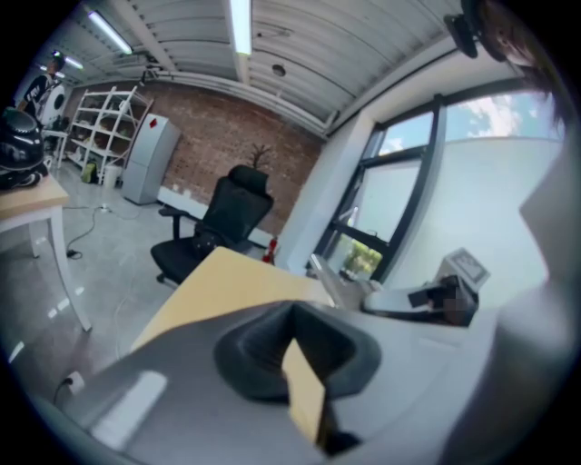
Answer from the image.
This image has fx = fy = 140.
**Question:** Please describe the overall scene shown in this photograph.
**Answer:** The photograph is a wide-angle view of a bright indoor workspace with a brick wall, a large dark-framed window and a glossy grey floor. A black office chair stands beside a light wood-coloured tabletop, while a white shelving unit and a grey refrigerator-like cabinet stand farther back. A dark gripper-like device occupies the foreground, and a person is partly visible at the far left.

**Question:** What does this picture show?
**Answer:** The picture shows an office or workshop interior with tables, a black office chair, shelving and a large window, viewed through a wide-angle camera.

**Question:** Tell me: the brick wall at (227, 127) or the black chair at (223, 217), which is nearer the camera?
**Answer:** the black chair

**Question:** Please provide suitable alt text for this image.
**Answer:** Fisheye view of a workspace with a black office chair, a brick wall and a large window, seen from behind a dark gripper.

**Question:** closer to camera: point (371, 223) or point (372, 146)?
**Answer:** point (371, 223)

